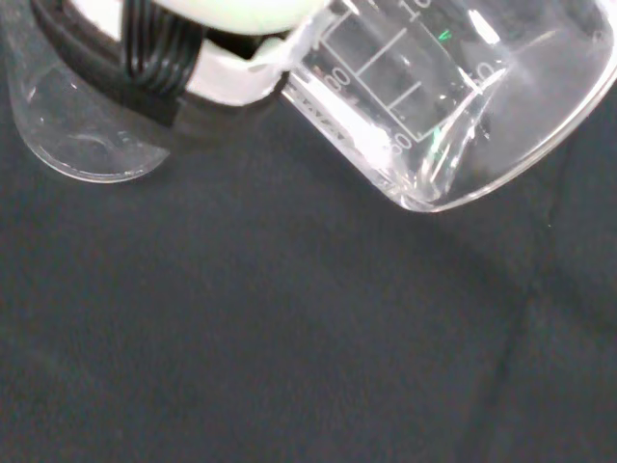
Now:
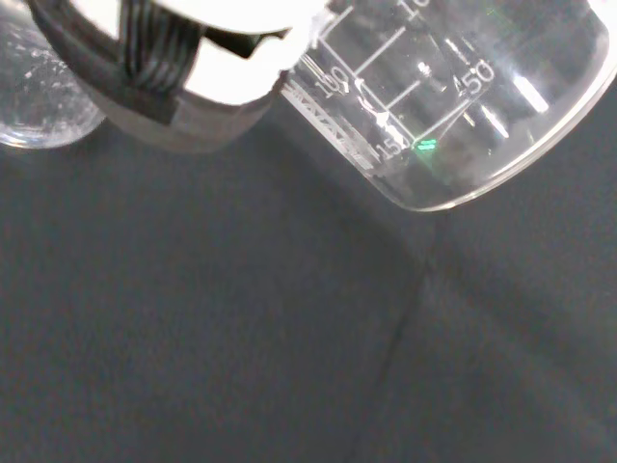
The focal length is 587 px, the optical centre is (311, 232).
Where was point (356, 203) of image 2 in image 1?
[440, 222]
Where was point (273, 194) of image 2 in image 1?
[347, 215]
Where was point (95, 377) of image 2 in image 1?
[167, 407]
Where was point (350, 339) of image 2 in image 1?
[446, 370]
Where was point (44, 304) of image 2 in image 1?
[115, 330]
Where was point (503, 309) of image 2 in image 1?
out of view
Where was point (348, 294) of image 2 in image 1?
[439, 320]
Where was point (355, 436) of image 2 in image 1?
out of view
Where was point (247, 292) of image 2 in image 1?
[324, 318]
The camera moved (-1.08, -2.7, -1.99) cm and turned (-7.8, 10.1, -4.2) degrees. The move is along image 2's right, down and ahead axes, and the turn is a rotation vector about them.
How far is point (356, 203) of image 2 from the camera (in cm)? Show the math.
Match in image 1: (440, 222)
Lens distortion: small
Without the rotation = (440, 222) rotated by (7.8, -10.1, 4.2) degrees = (339, 148)
Shift in y = 148 - 203 = -55 px
Pixels from centre = 148 - 232 = -84 px
Depth = (focal length * move down - pixels from centre * move ahead) / shift = (587 * (-2.7) - (-84) * (-1.99)) / (-55) = (-1584.9 - 167.16) / (-55) = -1752.06 / (-55) = 31.9 cm
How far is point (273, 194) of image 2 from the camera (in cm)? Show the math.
Match in image 1: (347, 215)
Lens distortion: small
Without the rotation = (347, 215) rotated by (7.8, -10.1, 4.2) degrees = (247, 133)
Shift in y = 133 - 194 = -61 px
Pixels from centre = 133 - 232 = -99 px
Depth = (focal length * move down - pixels from centre * move ahead) / shift = (587 * (-2.7) - (-99) * (-1.99)) / (-61) = (-1584.9 - 197.01) / (-61) = -1781.91 / (-61) = 29.2 cm
